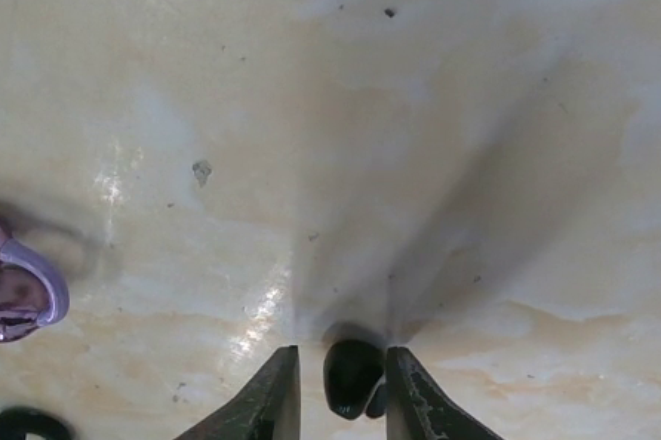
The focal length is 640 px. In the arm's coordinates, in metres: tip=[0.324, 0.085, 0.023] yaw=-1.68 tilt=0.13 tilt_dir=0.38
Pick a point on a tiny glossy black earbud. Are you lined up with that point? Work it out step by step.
Tiny glossy black earbud: pixel (353, 357)
Where the gripper would land: (343, 357)
Error right in the picture ≈ 0.002 m
Error up in the picture ≈ -0.001 m
Picture right, in the arm's axes = (cos(yaw), sin(yaw)) = (cos(-1.68), sin(-1.68)) = (-0.109, -0.994)
Picture up, in the arm's axes = (-sin(yaw), cos(yaw)) = (0.994, -0.109)
Move = error right × picture right + error up × picture up = 0.002 × (-0.109, -0.994) + (-0.001) × (0.994, -0.109) = (-0.001, -0.002) m
Target = tip + move = (0.324, 0.085) + (-0.001, -0.002) = (0.323, 0.083) m
Distance to move = √((-0.001)² + (-0.002)²) = 0.002 m
Lined up (within 0.02 m)? 0.002 < 0.02, so yes
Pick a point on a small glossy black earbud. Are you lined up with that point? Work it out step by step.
Small glossy black earbud: pixel (17, 421)
Where the gripper would land: (343, 357)
Error right in the picture ≈ -0.099 m
Error up in the picture ≈ -0.048 m
Picture right, in the arm's axes = (cos(yaw), sin(yaw)) = (cos(-1.68), sin(-1.68)) = (-0.109, -0.994)
Picture up, in the arm's axes = (-sin(yaw), cos(yaw)) = (0.994, -0.109)
Move = error right × picture right + error up × picture up = -0.099 × (-0.109, -0.994) + (-0.048) × (0.994, -0.109) = (-0.037, 0.104) m
Target = tip + move = (0.324, 0.085) + (-0.037, 0.104) = (0.287, 0.189) m
Distance to move = √((-0.037)² + 0.104²) = 0.110 m
Lined up (within 0.02 m)? 0.110 ≥ 0.02, so no
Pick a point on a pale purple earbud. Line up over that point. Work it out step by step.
Pale purple earbud: pixel (21, 302)
Where the gripper would land: (343, 357)
Error right in the picture ≈ -0.069 m
Error up in the picture ≈ 0.017 m
Picture right, in the arm's axes = (cos(yaw), sin(yaw)) = (cos(-1.68), sin(-1.68)) = (-0.109, -0.994)
Picture up, in the arm's axes = (-sin(yaw), cos(yaw)) = (0.994, -0.109)
Move = error right × picture right + error up × picture up = -0.069 × (-0.109, -0.994) + 0.017 × (0.994, -0.109) = (0.024, 0.067) m
Target = tip + move = (0.324, 0.085) + (0.024, 0.067) = (0.348, 0.152) m
Distance to move = √(0.024² + 0.067²) = 0.071 m
Lined up already (within 0.02 m)? 0.071 ≥ 0.02, so no
